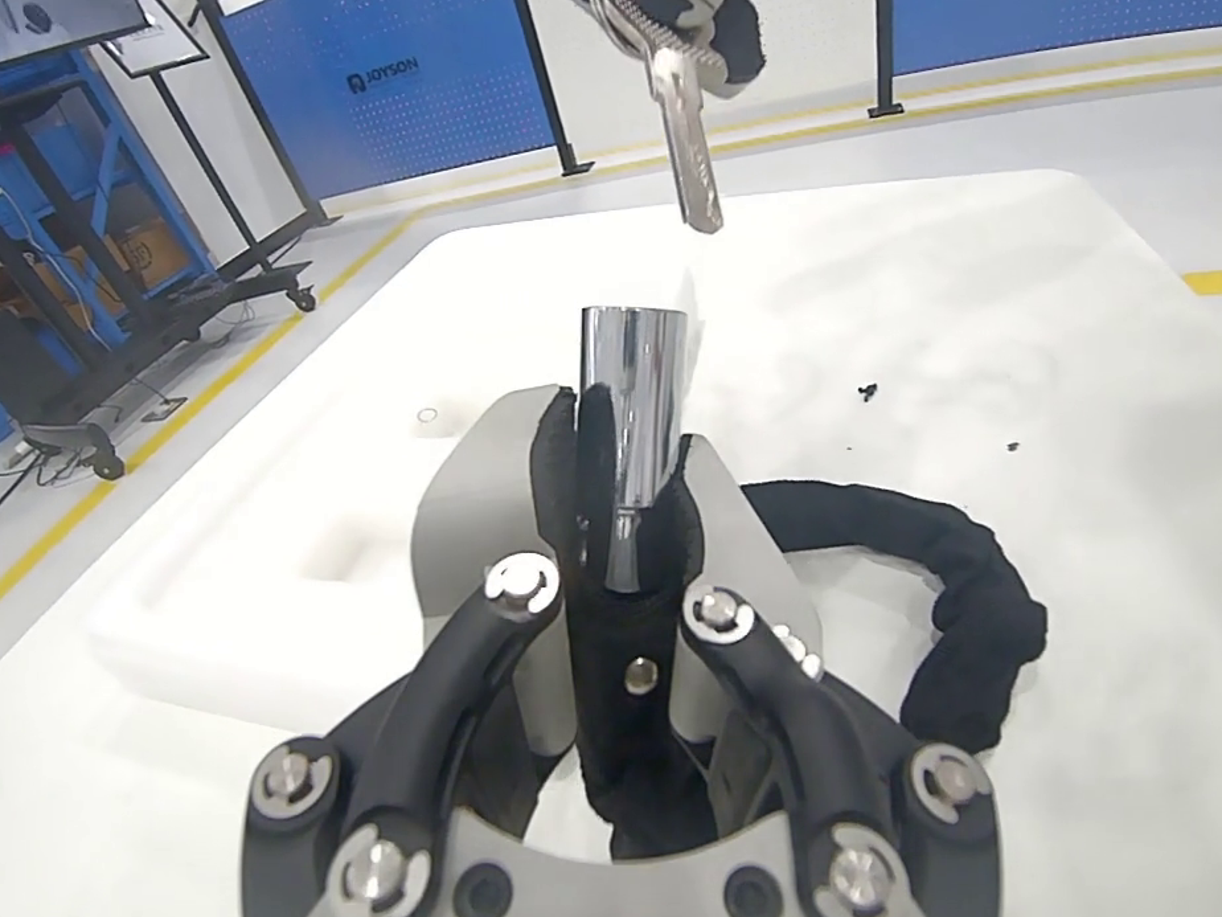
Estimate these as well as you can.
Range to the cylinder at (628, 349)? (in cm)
The cylinder at (628, 349) sits about 10.9 cm away.
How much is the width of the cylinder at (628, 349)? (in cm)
Around 1.7 cm across.
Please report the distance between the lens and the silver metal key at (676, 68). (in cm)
Its depth is about 11.5 cm.
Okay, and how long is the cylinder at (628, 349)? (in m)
It's 0.048 m long.
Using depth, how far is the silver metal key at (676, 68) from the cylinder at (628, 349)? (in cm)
approx 5.4 cm
